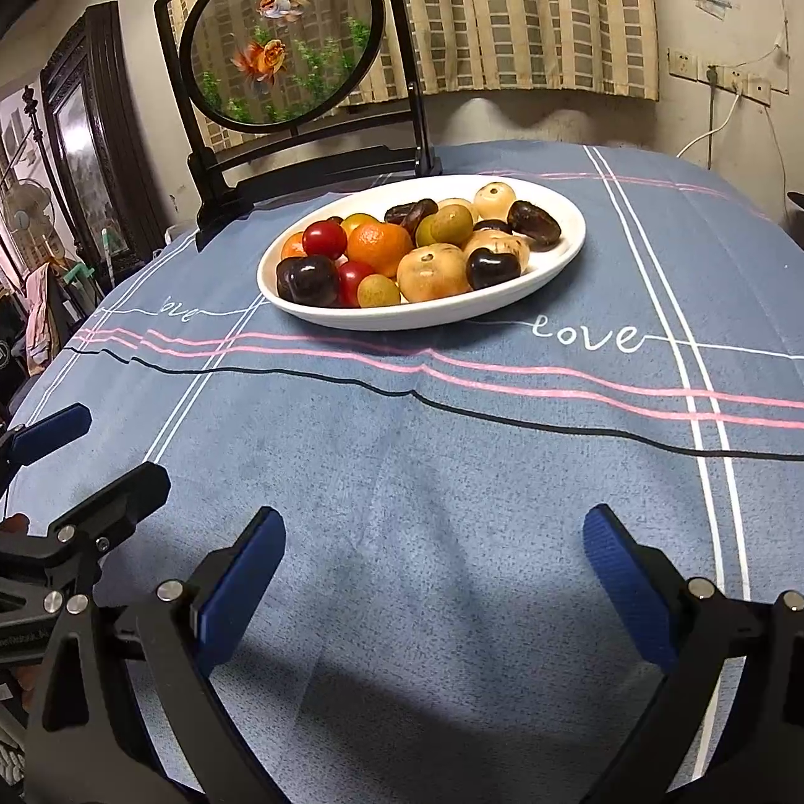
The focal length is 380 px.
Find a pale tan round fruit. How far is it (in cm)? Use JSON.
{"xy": [433, 272], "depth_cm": 20.9}
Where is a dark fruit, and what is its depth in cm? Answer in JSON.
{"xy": [526, 219], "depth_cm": 24.3}
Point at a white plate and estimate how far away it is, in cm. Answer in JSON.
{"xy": [378, 199], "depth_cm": 34.7}
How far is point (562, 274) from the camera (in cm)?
24.4
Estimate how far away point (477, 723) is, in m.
0.090
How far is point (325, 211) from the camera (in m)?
0.332
